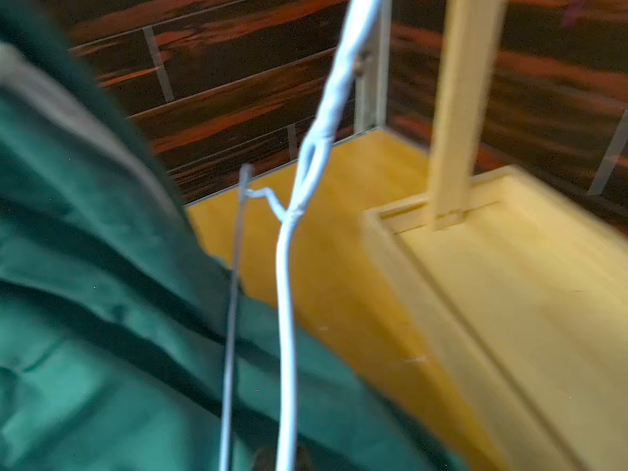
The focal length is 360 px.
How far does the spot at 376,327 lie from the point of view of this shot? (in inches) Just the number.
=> 17.3
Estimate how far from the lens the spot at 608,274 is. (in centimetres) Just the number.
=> 45.2
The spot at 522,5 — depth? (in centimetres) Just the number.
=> 51.9
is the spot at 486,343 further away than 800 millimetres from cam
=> No
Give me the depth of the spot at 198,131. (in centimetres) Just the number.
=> 68.7
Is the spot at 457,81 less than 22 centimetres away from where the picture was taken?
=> No
